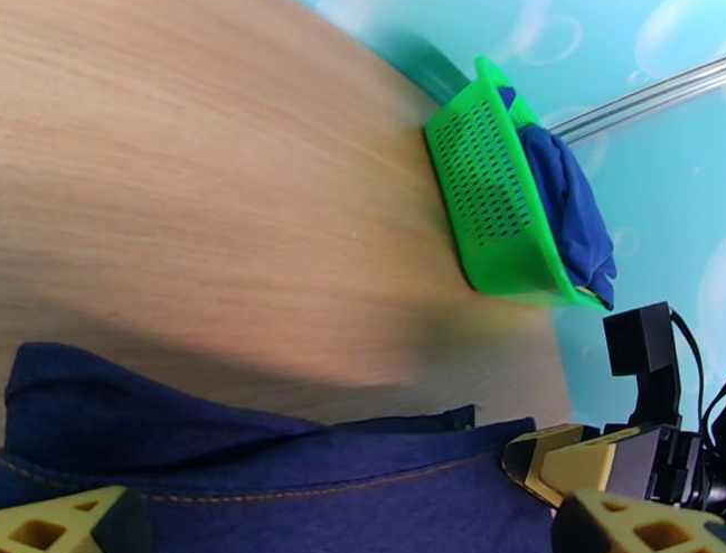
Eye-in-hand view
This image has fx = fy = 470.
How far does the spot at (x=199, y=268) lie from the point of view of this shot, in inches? It's roughly 7.8 inches from the lens.
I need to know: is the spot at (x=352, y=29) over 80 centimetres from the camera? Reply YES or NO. NO
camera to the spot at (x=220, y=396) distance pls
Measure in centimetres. It's about 18.5 centimetres away.
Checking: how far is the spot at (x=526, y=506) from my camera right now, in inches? I'd estimate 10.8 inches.
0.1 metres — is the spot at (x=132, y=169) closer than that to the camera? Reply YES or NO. NO
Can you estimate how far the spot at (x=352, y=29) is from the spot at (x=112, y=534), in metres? It comes to 0.511 metres.
